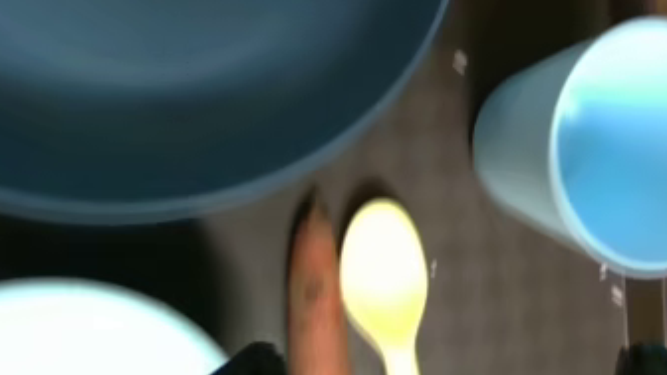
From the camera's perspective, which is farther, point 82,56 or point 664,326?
point 664,326

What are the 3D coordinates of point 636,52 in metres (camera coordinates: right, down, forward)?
(0.100, -0.045, 0.199)

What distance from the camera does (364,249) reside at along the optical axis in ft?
0.79

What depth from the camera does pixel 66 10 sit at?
0.747ft

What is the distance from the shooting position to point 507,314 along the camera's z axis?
26.7 cm

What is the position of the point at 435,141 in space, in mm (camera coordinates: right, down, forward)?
(41, -18, 256)

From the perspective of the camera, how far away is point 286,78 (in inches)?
9.17

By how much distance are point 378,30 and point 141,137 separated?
0.278 feet

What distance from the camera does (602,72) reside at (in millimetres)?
219

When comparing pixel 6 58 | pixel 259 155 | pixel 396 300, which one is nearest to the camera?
pixel 259 155

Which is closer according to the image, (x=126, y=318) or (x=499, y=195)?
(x=126, y=318)

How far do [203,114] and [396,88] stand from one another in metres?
0.07

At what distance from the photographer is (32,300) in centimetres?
19.8

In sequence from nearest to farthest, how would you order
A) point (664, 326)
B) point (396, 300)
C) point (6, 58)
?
point (6, 58)
point (396, 300)
point (664, 326)

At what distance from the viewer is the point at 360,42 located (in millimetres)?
222

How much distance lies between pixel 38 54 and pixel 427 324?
16.9cm

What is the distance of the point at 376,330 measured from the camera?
246mm

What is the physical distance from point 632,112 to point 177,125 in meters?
0.16

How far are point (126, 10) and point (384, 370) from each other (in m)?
0.16

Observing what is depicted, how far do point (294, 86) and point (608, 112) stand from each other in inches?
4.73

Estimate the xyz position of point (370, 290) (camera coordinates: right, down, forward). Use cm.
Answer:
(1.5, 3.8, 24.4)

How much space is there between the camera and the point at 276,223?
0.808ft

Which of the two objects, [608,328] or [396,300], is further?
[608,328]
